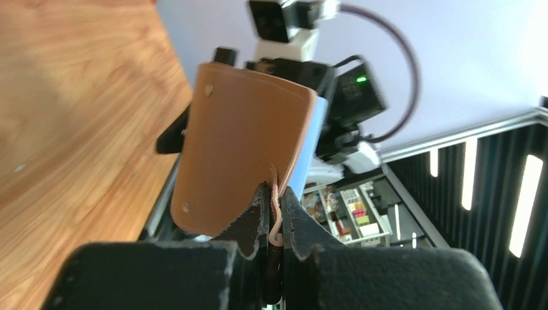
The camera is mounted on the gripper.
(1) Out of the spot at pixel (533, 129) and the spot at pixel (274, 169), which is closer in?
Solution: the spot at pixel (274, 169)
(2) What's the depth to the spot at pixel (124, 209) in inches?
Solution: 12.5 in
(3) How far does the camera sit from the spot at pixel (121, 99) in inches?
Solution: 14.6 in
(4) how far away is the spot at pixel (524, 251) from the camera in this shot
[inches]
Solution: 110.9 in
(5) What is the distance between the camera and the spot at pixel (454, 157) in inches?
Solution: 144.1 in
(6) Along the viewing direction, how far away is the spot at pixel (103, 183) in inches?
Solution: 11.6 in
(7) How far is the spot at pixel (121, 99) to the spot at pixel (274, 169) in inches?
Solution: 12.7 in
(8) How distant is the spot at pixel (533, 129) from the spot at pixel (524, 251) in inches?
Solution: 52.6 in
